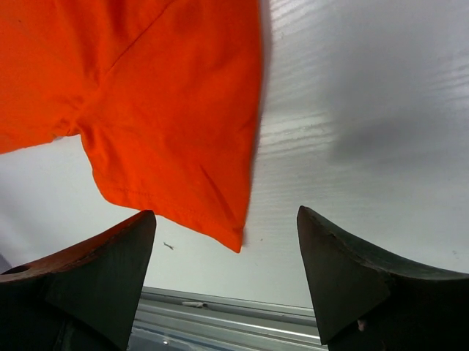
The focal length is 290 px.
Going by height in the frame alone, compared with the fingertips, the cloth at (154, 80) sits higher.
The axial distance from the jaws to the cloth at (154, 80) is 0.089 m.
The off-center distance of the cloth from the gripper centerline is 0.048 m to the left.
